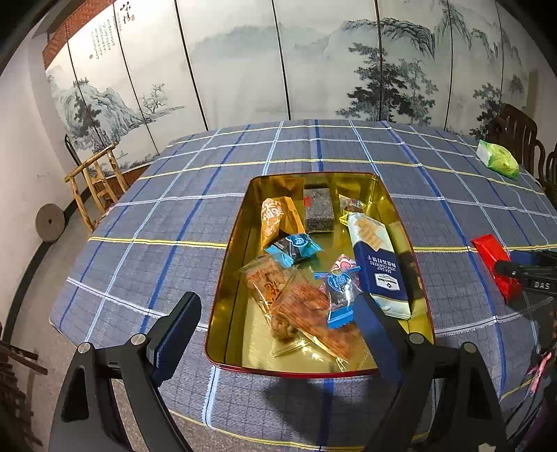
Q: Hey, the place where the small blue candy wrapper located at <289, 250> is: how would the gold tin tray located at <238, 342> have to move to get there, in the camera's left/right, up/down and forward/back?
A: 4.9 centimeters right / 8.7 centimeters up / 3.9 centimeters forward
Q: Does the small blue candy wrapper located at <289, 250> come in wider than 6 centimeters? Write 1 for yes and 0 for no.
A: 0
